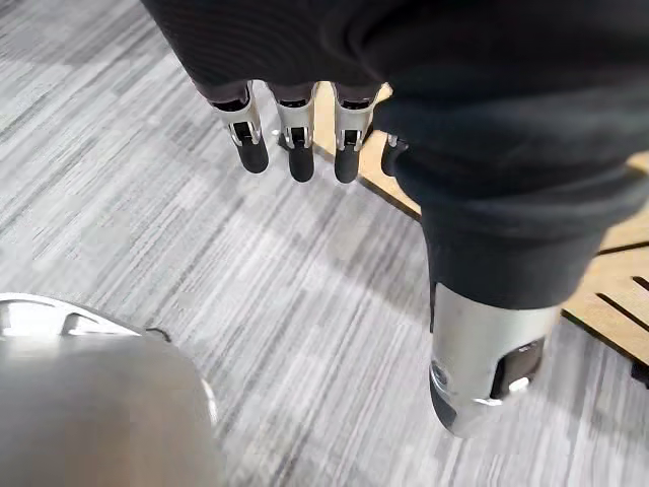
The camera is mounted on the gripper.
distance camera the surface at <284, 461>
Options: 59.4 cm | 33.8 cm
59.4 cm

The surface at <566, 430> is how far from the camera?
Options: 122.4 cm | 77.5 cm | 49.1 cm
77.5 cm

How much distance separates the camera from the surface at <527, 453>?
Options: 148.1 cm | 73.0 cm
73.0 cm

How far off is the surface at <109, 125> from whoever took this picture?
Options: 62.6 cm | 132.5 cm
62.6 cm

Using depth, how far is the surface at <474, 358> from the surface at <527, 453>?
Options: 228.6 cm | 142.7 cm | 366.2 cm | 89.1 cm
89.1 cm

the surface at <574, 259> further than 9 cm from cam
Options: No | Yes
No

